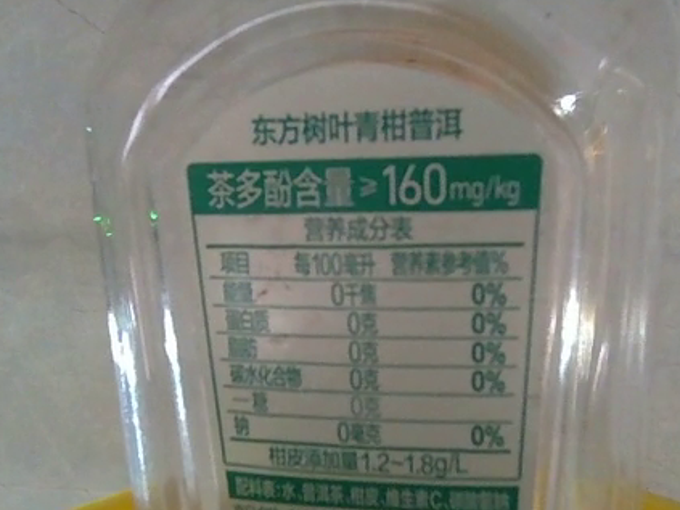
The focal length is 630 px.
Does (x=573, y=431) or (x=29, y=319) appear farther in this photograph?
(x=29, y=319)

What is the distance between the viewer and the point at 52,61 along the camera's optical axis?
0.387 feet

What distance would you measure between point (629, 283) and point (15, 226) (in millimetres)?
114

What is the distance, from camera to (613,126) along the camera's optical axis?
0.322 ft

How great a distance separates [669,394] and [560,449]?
0.069 feet

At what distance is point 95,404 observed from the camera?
130 millimetres

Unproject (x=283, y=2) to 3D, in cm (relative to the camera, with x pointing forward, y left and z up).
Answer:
(10.4, 0.9, 4.1)

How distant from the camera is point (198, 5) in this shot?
109 mm

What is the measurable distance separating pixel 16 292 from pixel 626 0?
0.123 meters

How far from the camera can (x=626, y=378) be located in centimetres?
10.4

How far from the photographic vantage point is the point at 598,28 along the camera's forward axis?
97 mm

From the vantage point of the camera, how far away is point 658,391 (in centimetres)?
10.5

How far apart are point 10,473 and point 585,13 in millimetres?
145

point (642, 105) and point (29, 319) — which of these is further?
point (29, 319)

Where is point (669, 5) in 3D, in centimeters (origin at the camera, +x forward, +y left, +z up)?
(9.4, -5.0, 3.8)

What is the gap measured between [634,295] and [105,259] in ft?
0.315

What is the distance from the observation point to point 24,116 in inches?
4.77

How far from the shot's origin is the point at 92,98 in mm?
117

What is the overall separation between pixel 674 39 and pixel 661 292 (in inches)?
1.56

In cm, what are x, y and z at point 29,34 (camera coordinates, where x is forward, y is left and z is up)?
(11.8, 5.6, 4.0)
